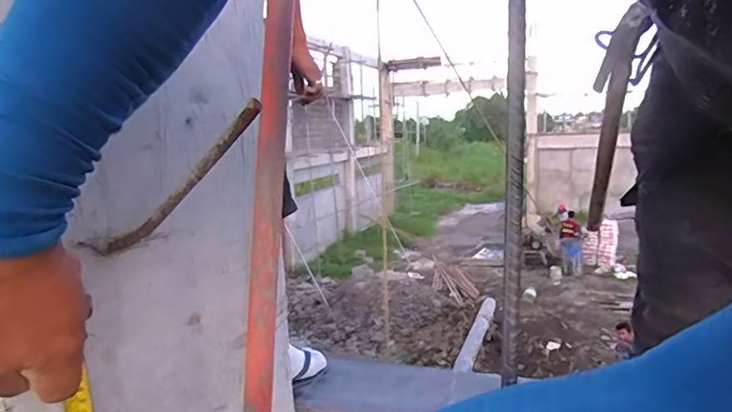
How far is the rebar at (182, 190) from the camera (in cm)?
37.4
